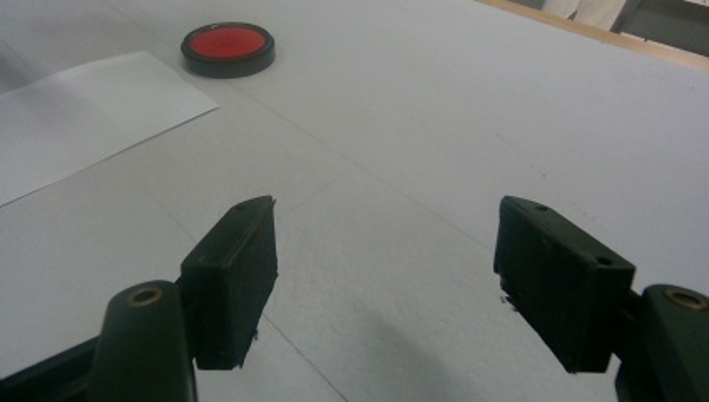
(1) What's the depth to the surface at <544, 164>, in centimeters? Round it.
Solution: 21
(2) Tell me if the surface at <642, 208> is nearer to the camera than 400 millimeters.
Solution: Yes
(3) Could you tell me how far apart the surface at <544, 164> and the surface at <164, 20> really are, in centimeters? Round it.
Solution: 33
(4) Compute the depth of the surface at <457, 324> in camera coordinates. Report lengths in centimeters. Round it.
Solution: 14
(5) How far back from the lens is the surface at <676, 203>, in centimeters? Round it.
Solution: 20
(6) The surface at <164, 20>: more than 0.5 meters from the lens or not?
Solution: No
